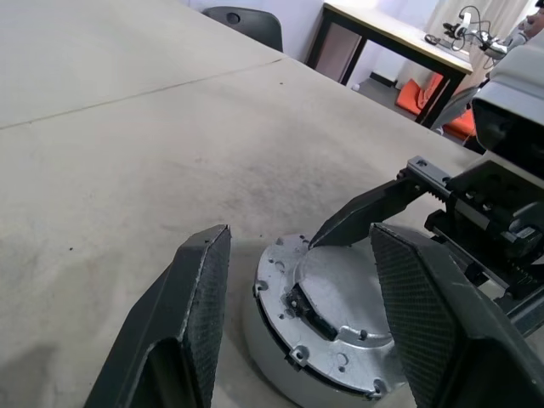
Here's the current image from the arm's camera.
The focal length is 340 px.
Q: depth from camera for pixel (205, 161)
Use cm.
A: Estimated at 23.2cm.
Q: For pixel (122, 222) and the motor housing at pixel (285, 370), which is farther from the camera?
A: Pixel (122, 222) is farther.
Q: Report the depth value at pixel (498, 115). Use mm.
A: Depth: 121mm.
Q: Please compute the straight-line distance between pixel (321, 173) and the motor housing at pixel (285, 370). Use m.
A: I get 0.178m.
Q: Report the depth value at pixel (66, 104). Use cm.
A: Pixel (66, 104) sits about 22.9cm away.
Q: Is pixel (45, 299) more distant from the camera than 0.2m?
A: no
